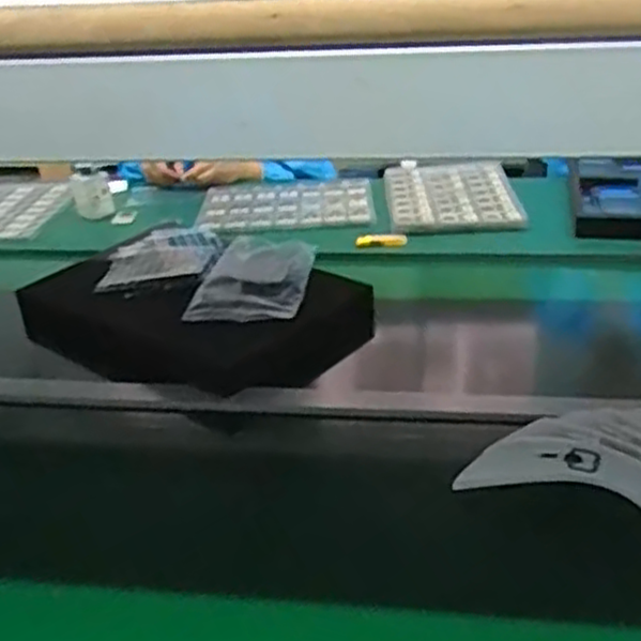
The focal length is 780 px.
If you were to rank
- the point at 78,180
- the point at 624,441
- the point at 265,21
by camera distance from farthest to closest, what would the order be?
the point at 78,180, the point at 624,441, the point at 265,21

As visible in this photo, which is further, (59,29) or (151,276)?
(151,276)

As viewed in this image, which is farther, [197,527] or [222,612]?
[197,527]

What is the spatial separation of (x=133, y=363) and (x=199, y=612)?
503 millimetres

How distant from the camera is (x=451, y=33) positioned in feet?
0.935

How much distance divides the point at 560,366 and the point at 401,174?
1.269 m

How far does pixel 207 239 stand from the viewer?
1.253 m

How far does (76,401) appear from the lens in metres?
0.936

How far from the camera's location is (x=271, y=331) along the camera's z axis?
39.31 inches

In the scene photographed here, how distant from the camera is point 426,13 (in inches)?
11.02

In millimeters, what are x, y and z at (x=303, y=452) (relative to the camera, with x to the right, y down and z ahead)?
(-19, 150, 877)

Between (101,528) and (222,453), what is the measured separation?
0.578ft

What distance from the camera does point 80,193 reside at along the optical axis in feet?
4.999

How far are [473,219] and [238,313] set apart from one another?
1.846 ft

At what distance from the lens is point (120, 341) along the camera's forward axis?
1.081m

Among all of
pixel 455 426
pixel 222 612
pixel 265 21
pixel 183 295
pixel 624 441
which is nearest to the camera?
pixel 265 21

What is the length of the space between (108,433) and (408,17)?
29.61 inches

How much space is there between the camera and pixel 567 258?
51.98 inches

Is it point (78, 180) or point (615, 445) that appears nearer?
point (615, 445)

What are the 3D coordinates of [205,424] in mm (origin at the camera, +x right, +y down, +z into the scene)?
(-134, 122, 910)

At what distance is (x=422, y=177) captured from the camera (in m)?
1.622

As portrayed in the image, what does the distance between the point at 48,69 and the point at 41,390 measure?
70.0 centimetres

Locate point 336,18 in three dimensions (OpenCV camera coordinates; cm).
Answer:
(0.6, -11.0, 28.7)
